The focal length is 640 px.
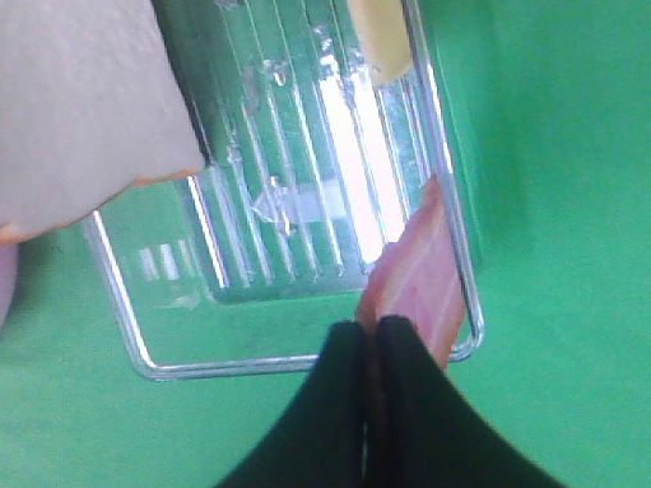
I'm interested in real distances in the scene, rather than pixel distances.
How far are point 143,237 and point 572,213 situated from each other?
0.19 meters

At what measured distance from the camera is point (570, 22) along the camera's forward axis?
20.8 cm

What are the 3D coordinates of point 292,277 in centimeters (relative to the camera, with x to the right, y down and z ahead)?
(-1.4, 1.4, 27.6)

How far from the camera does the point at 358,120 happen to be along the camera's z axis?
0.24 m

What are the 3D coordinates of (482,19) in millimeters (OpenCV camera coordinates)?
(55, -78, 216)

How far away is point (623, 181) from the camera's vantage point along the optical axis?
22.1cm

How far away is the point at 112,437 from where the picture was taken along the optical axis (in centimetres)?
34.6

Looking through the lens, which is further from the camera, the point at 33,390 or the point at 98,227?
the point at 33,390

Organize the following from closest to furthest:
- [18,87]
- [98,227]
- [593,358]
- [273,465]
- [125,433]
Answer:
[273,465]
[18,87]
[593,358]
[98,227]
[125,433]

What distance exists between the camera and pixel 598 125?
21.7cm

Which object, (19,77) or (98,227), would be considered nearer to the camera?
(19,77)

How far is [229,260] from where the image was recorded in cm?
28.3

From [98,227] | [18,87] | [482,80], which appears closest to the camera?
[18,87]

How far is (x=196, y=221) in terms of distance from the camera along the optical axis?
28.1cm

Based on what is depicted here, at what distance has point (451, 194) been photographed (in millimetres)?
241

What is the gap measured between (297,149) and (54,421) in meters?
0.21

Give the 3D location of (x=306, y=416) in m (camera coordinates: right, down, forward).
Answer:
(-0.002, 0.023, 0.086)

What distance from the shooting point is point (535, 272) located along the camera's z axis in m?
0.24

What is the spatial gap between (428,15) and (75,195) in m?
0.13

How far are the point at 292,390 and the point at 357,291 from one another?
0.204ft

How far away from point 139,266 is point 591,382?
202 millimetres

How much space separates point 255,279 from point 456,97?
4.65 inches

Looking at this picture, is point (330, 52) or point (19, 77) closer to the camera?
point (19, 77)
